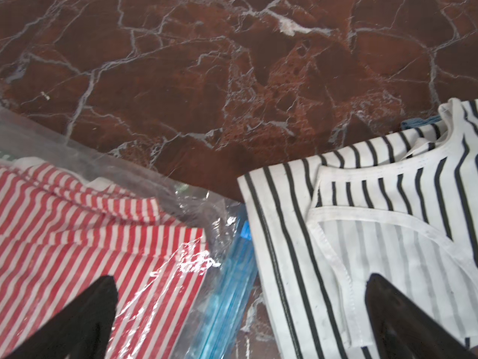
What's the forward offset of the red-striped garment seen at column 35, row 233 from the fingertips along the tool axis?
95 millimetres
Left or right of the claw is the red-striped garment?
Left
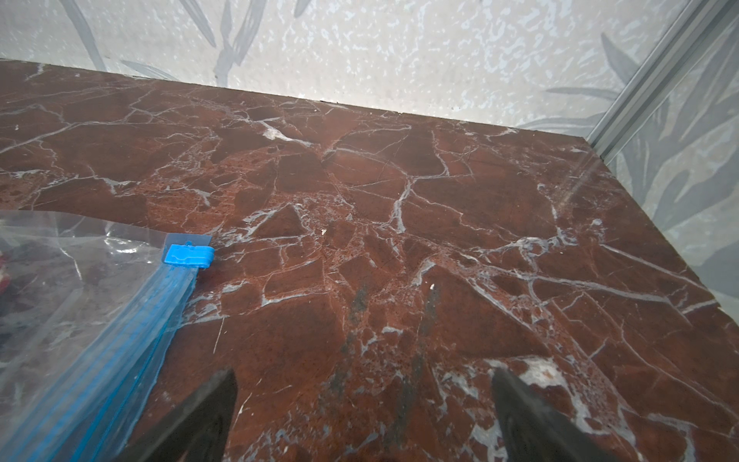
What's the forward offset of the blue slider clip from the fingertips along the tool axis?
98 millimetres
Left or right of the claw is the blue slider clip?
Left
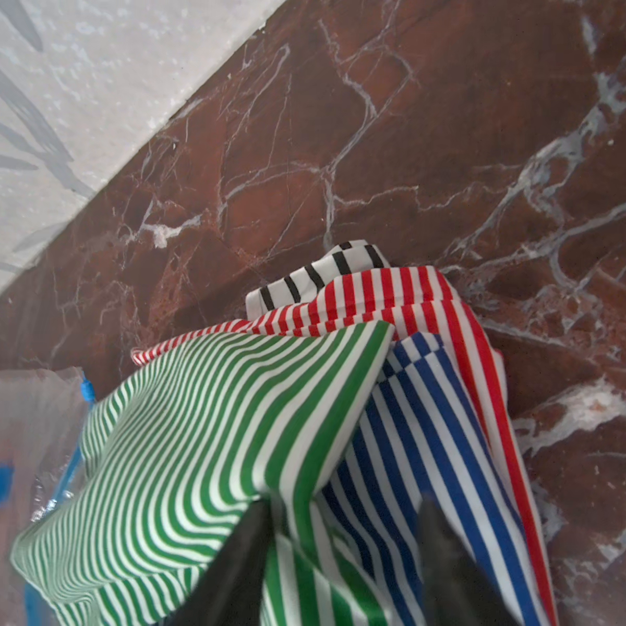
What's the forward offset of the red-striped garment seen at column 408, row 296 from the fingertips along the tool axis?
91 millimetres
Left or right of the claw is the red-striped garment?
Right
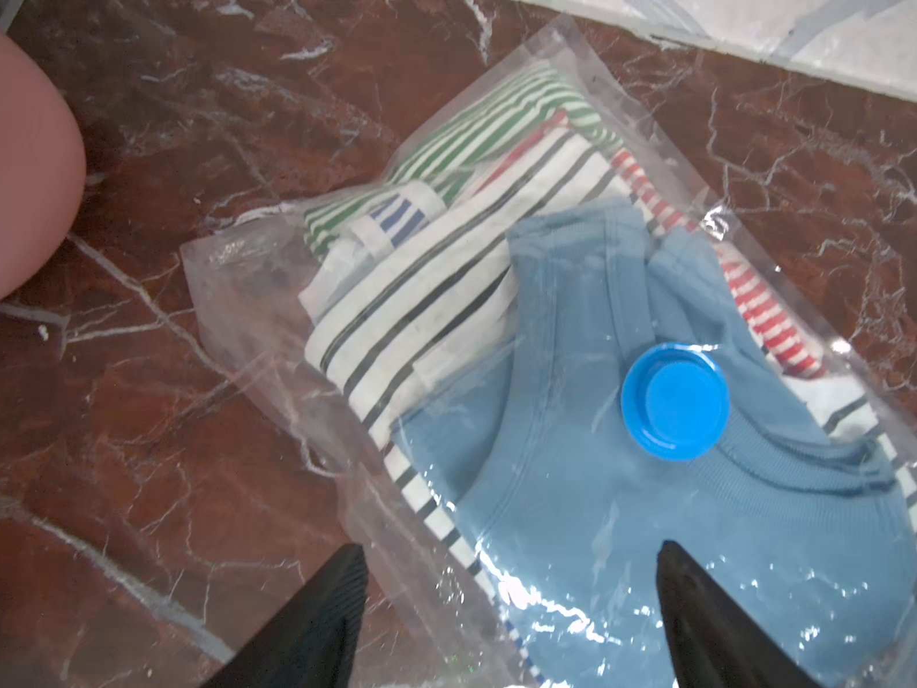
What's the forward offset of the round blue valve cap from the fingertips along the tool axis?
91 millimetres
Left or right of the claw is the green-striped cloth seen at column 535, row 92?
Right
